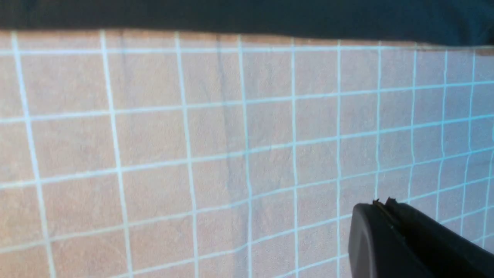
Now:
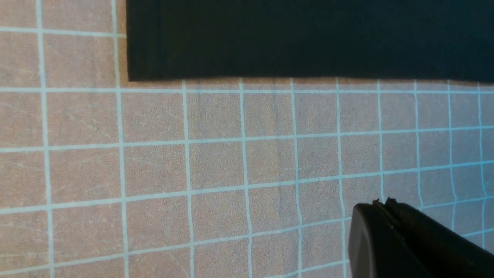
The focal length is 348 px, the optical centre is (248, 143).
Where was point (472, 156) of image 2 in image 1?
[434, 116]
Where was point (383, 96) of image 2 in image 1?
[343, 54]
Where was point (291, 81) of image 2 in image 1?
[238, 37]
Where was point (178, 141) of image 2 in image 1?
[101, 112]
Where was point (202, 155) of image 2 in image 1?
[132, 127]
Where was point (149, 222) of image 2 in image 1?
[73, 205]
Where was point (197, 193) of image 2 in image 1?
[129, 170]
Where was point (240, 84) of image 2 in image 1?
[176, 41]
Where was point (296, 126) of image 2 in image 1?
[245, 90]
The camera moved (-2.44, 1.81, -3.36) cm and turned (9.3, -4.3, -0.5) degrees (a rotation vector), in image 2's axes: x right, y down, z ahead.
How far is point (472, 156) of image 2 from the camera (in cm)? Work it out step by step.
Match in image 1: (434, 116)
Lens distortion: small
Without the rotation = (434, 116) rotated by (-9.3, 4.3, 0.5) degrees = (469, 175)
Parallax in y = 175 - 156 = 19 px
Pixels from centre = 175 - 143 = 32 px
Depth = (focal length * move down - pixels from centre * move ahead) / parallax = (348 * 1.81 - 32 * (-3.36)) / 19 = (629.88 - (-107.52)) / 19 = 737.4 / 19 = 38.8 cm
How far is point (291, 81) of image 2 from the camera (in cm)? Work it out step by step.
Match in image 1: (238, 37)
Lens distortion: small
Without the rotation = (238, 37) rotated by (-9.3, 4.3, 0.5) degrees = (265, 96)
Parallax in x = 265 - 291 = -26 px
Pixels from centre = 265 - 248 = 17 px
Depth = (focal length * move right - pixels from centre * move ahead) / parallax = (348 * (-2.44) - 17 * (-3.36)) / (-26) = (-849.12 - (-57.12)) / (-26) = -792 / (-26) = 30.5 cm
